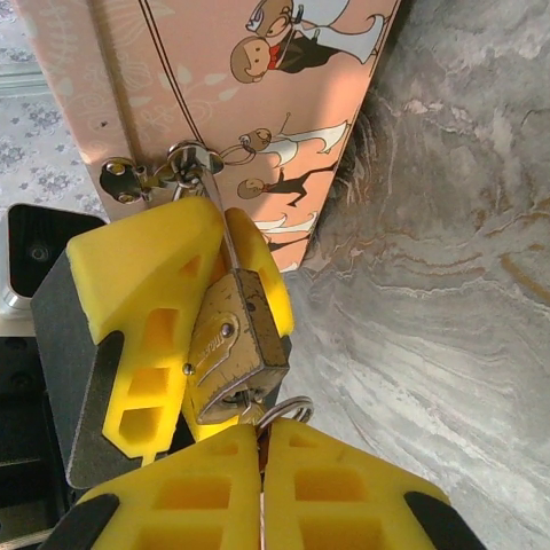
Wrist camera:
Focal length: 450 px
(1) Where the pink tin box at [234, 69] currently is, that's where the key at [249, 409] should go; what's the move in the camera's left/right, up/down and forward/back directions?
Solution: left 0.4 cm / up 8.5 cm / forward 0.2 cm
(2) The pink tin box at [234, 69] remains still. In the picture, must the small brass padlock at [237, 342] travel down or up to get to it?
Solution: up
